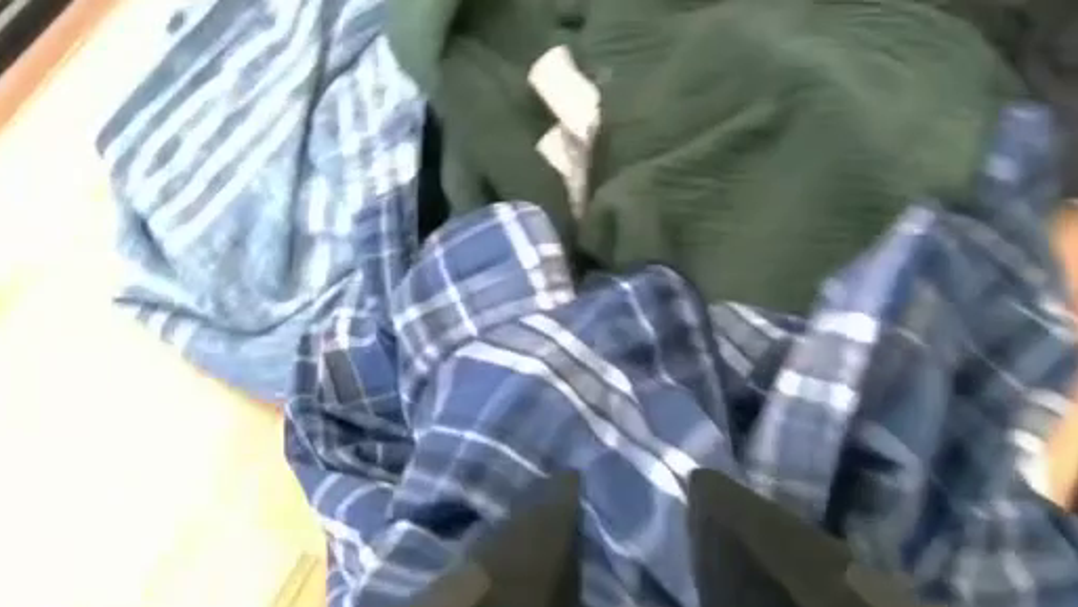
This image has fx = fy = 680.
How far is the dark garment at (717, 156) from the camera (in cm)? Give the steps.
Real size ≈ 25.5 cm
Opposite edges: (444, 156), (980, 156)
Size in the image = 980 − 444 = 536 px
Distance from the camera = focal length × real size / size in the image = 680 × 25.5 / 536 = 32.4 cm
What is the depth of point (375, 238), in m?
0.326
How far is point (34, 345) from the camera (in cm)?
38.1
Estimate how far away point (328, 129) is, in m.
0.379
